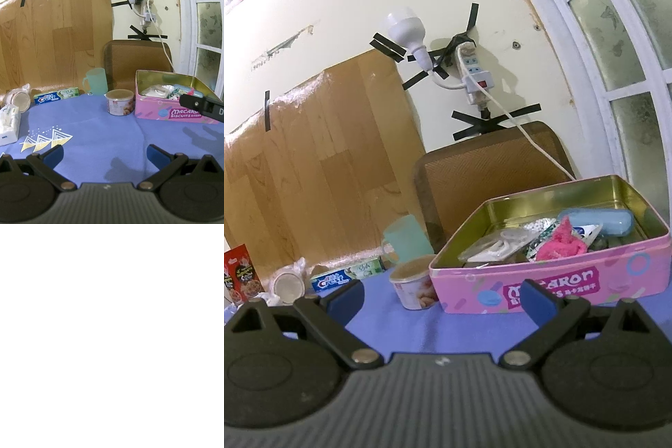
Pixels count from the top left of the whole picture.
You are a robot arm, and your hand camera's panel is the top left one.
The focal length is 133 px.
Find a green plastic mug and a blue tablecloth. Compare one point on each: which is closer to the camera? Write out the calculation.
Green plastic mug: at (95, 81), depth ≈ 52.1 cm
Blue tablecloth: at (103, 127), depth ≈ 34.2 cm
Comparison: 34.2 < 52.1
Closer: blue tablecloth
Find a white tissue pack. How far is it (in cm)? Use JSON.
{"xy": [6, 127], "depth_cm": 27.3}
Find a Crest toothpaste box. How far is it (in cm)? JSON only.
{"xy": [56, 95], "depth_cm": 52.0}
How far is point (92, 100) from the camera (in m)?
0.49
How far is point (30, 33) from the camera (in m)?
0.43
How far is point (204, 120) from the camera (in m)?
0.32
